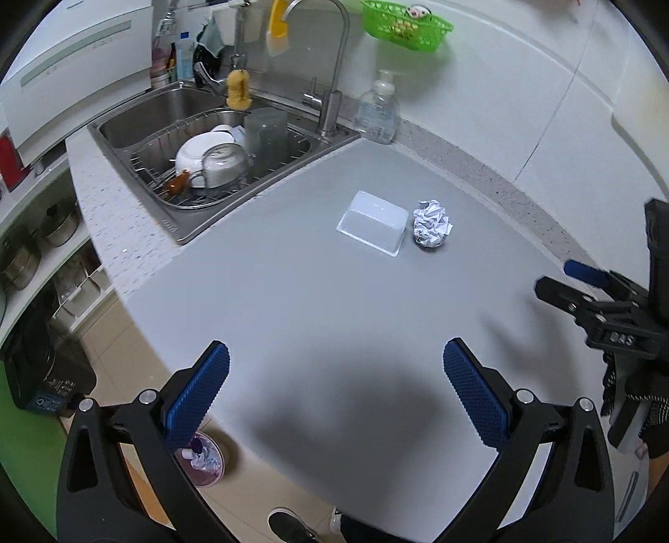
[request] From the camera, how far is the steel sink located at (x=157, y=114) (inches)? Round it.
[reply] about 24 inches
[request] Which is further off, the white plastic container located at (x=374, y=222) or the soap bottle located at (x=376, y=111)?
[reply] the soap bottle
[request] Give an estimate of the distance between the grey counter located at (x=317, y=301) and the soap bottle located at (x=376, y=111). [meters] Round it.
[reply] about 0.38 meters
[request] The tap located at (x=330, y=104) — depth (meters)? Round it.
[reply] about 0.40 meters
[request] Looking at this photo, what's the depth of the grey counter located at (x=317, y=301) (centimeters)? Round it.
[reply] about 25 centimeters
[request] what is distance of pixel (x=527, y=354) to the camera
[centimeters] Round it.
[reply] about 25 centimeters
